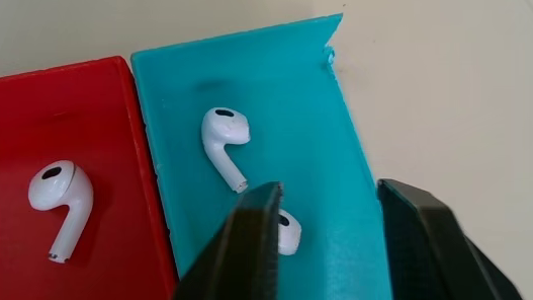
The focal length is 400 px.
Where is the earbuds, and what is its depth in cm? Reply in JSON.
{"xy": [60, 195], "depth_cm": 14.2}
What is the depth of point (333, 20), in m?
0.16
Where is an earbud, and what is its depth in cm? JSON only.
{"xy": [287, 230], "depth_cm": 15.5}
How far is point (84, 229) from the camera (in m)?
0.15
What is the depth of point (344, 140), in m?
0.18
